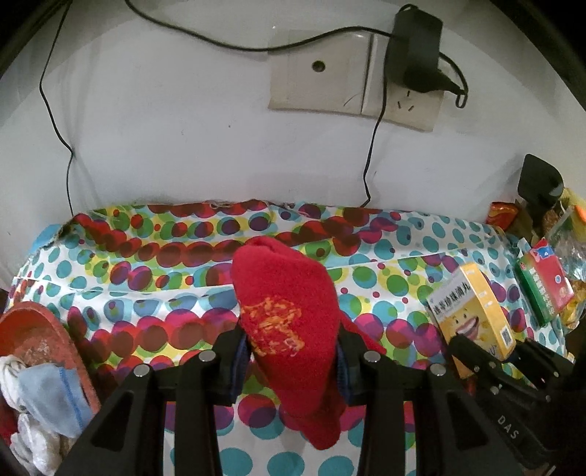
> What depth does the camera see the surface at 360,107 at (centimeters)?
16.6 centimeters
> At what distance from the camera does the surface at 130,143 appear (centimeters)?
17.7 centimeters
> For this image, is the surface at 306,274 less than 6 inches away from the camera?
Yes
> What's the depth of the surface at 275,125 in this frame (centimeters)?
18.5 centimeters
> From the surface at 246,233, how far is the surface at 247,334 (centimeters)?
15.1 centimeters
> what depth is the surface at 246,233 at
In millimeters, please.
229 millimeters
